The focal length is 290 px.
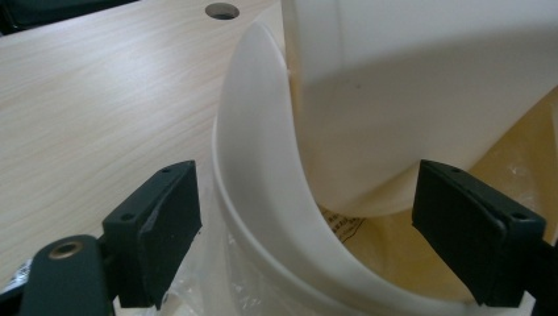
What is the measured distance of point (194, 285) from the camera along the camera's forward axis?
19.4cm

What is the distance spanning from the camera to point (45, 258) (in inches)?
2.27

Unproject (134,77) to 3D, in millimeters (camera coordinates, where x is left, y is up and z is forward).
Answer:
(157, 88, 308)

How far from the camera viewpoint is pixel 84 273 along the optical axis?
0.05 meters

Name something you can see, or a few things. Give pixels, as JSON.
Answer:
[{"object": "lid", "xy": [421, 84]}, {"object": "yellowish liner", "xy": [402, 257]}]

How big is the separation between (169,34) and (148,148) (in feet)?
0.59

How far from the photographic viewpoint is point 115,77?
305 mm

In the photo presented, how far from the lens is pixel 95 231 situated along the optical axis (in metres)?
0.21

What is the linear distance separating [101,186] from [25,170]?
2.50 inches

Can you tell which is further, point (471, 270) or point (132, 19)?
point (132, 19)

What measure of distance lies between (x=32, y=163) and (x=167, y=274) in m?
0.24

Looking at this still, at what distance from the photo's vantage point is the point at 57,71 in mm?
299

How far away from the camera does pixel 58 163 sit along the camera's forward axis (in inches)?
9.33

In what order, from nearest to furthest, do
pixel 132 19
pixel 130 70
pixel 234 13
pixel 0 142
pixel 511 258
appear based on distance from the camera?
pixel 511 258 < pixel 0 142 < pixel 130 70 < pixel 132 19 < pixel 234 13

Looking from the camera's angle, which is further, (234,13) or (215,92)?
(234,13)

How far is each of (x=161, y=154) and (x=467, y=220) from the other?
23.9 cm

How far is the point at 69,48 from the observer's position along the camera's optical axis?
12.75 inches

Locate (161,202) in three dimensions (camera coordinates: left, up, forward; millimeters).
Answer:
(30, -11, 73)
